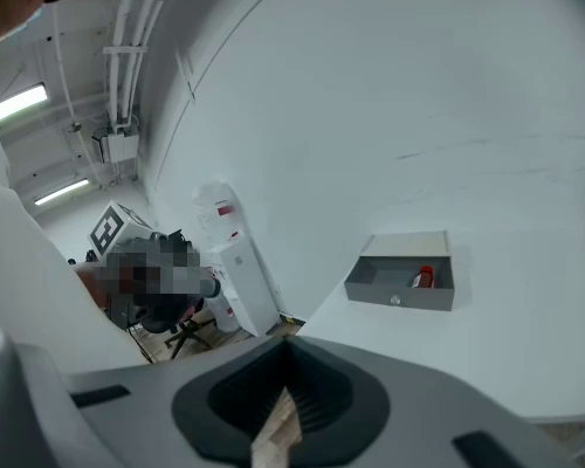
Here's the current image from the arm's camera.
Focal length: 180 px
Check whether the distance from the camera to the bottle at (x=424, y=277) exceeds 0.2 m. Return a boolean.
True
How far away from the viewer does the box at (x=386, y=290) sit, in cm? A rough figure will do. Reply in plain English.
The box at (x=386, y=290) lies at roughly 32 cm from the camera.
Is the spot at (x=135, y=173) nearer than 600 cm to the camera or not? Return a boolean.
True
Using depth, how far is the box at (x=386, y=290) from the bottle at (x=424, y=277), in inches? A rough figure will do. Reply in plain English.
A string stretched from the box at (x=386, y=290) to the bottle at (x=424, y=277) would measure 3 in.
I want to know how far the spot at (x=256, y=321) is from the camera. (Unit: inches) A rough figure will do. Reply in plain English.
The z-distance from the camera to the spot at (x=256, y=321) is 47 in.
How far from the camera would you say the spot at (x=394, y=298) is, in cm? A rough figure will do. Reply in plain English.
In this image, the depth of the spot at (x=394, y=298) is roughly 31 cm.
